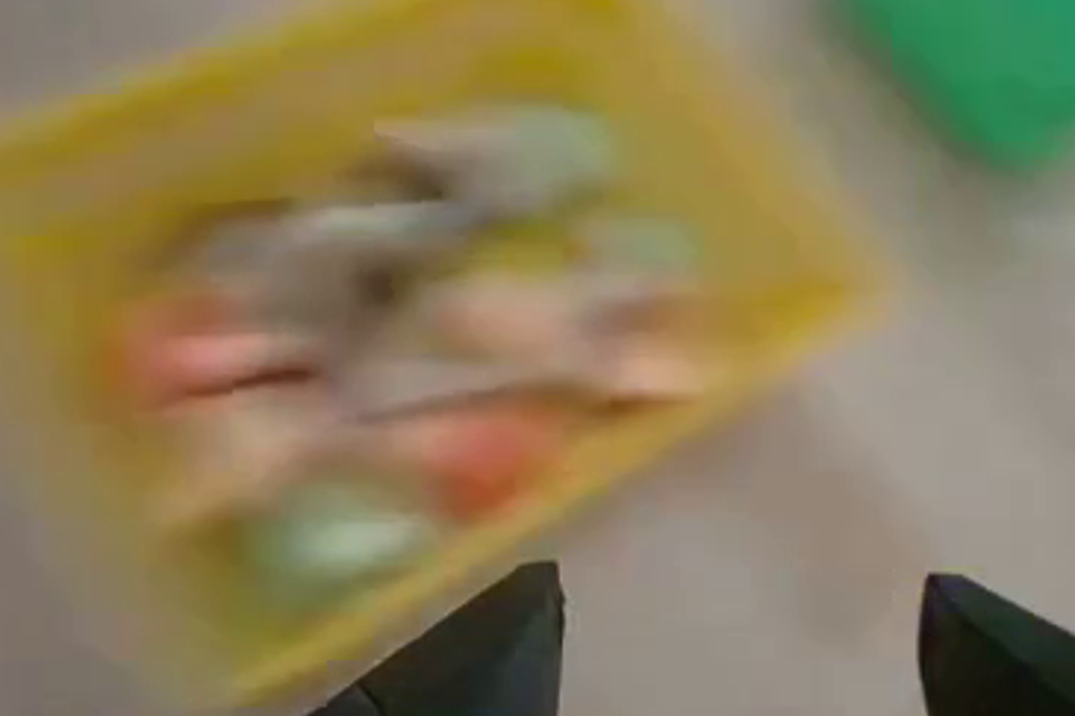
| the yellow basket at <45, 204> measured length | 178 mm |
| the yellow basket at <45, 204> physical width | 113 mm |
